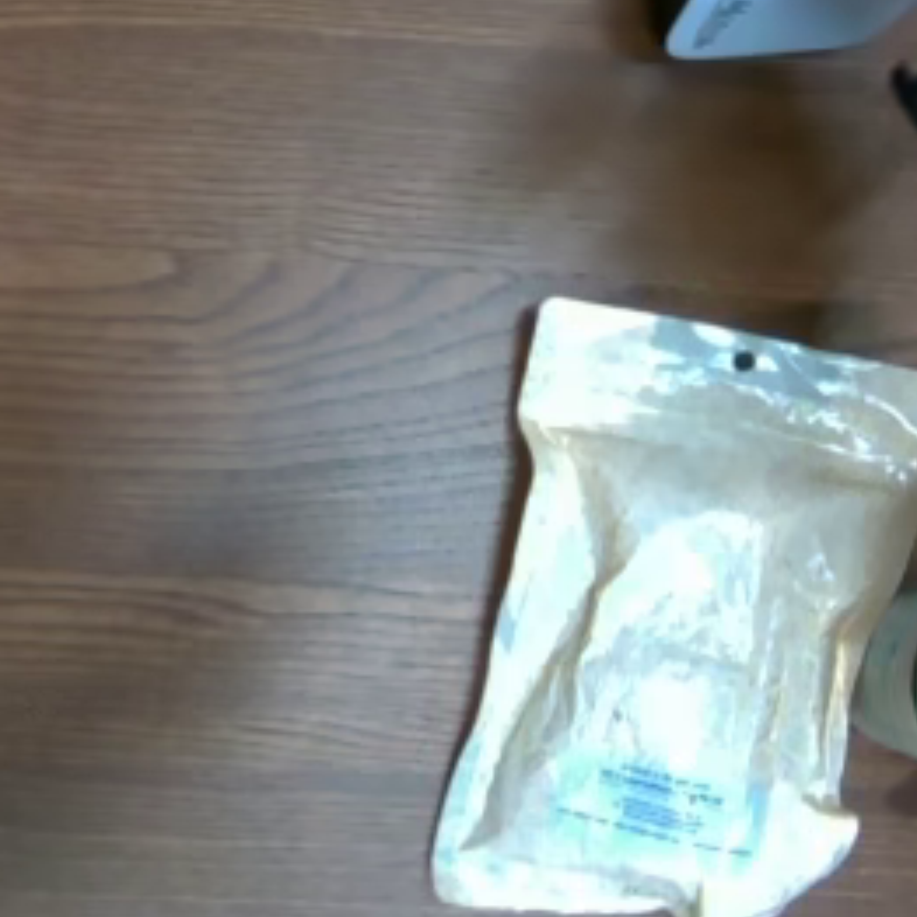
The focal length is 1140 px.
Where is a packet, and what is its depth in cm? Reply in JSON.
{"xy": [736, 453], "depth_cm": 41.9}
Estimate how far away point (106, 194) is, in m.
0.431
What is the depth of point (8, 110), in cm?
43.0
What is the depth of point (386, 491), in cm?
43.3
